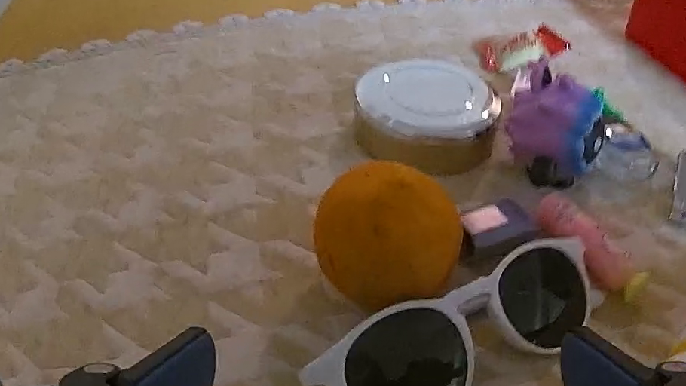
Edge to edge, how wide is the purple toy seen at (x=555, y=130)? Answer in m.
0.046 meters.
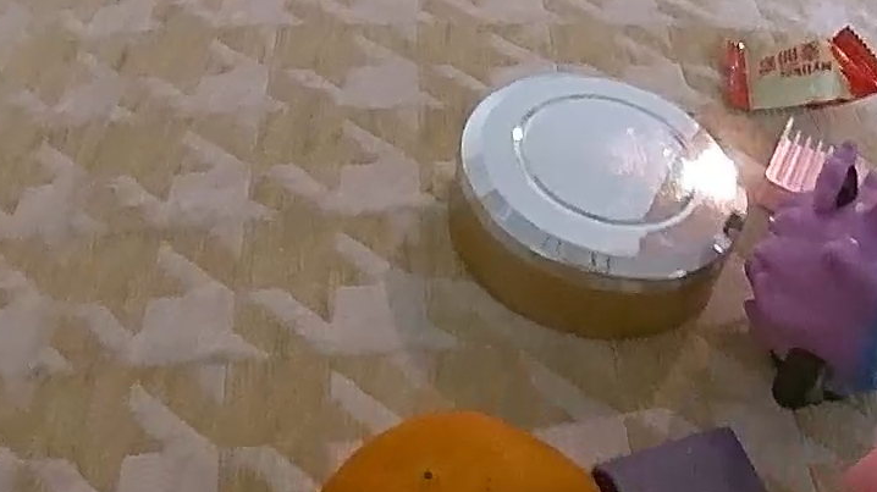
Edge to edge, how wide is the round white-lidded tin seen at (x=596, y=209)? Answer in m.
0.069 meters.
